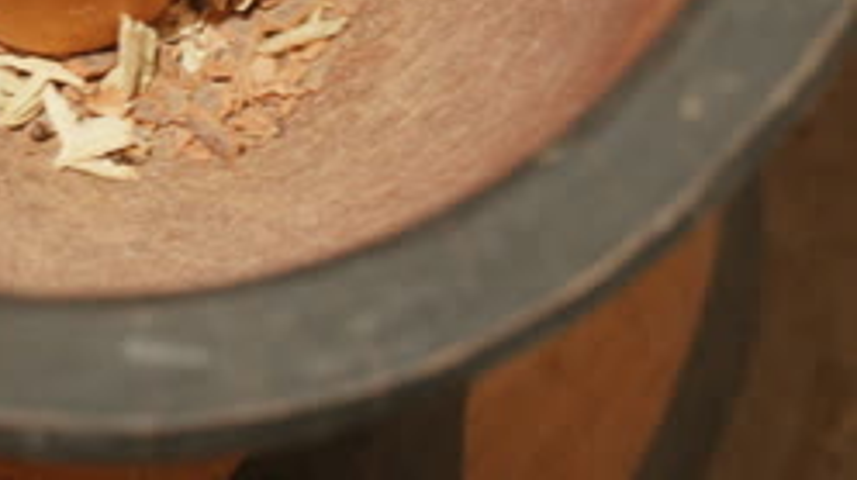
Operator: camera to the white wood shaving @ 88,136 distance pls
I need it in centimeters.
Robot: 64.6 cm
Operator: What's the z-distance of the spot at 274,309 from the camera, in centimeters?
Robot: 48.1 cm
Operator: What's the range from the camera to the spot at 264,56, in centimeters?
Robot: 65.4 cm
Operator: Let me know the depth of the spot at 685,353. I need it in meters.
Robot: 0.681 m
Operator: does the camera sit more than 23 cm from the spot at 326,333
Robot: Yes
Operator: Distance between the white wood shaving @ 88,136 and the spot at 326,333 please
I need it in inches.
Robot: 6.8 in
